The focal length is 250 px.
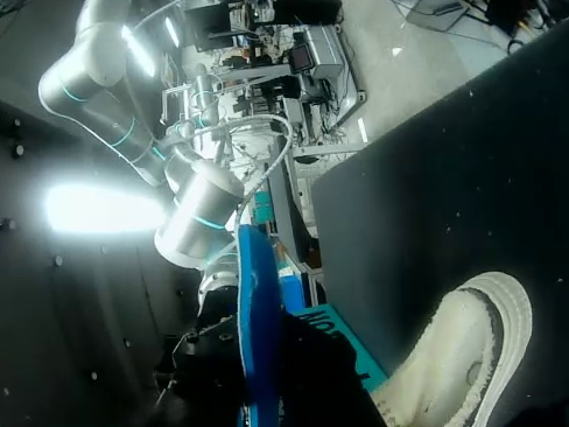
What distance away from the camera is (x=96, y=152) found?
234.7 centimetres

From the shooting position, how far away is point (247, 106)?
3.430 m

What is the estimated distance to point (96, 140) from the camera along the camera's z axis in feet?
7.384

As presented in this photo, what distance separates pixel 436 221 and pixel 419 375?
0.141 m

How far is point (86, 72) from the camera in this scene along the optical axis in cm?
26.2

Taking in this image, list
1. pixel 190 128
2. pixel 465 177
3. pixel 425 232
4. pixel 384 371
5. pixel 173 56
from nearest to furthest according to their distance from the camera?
pixel 465 177, pixel 425 232, pixel 384 371, pixel 190 128, pixel 173 56

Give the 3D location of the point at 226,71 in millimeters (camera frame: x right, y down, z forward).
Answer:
(-444, -1142, 1703)

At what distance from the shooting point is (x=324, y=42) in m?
1.509

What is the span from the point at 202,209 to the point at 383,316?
1.068ft

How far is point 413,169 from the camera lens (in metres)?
0.230

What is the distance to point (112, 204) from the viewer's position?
217.3 cm

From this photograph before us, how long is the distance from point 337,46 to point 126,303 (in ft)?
12.520

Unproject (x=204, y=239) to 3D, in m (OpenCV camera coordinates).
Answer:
(-0.124, 0.041, 0.369)

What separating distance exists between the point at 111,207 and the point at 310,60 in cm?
237.0

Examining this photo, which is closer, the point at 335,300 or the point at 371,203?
the point at 371,203

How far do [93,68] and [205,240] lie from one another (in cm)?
36.5

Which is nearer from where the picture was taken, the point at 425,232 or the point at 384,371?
the point at 425,232

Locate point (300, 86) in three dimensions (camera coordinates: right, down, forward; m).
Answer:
(0.159, -1.169, 2.064)

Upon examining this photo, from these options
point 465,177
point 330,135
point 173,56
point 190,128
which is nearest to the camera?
point 465,177

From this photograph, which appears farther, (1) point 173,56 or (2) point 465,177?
(1) point 173,56

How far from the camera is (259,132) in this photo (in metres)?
4.661

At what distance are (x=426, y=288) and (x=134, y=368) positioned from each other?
3402 millimetres

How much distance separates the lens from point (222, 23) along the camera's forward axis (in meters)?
1.516
